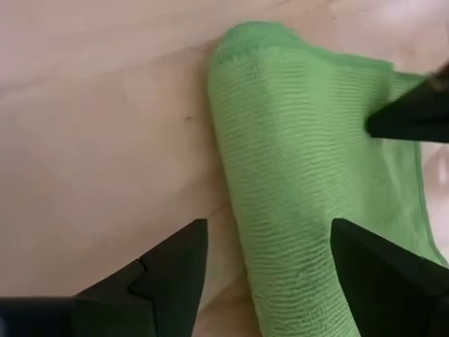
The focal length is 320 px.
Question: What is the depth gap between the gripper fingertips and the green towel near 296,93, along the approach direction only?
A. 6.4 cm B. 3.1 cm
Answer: B

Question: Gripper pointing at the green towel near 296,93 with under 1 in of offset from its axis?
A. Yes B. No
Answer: B

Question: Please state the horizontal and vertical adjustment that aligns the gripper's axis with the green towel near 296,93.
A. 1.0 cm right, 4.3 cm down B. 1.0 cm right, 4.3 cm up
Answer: B

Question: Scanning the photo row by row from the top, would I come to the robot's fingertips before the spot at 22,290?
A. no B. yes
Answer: B

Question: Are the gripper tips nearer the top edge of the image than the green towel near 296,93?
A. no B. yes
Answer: A

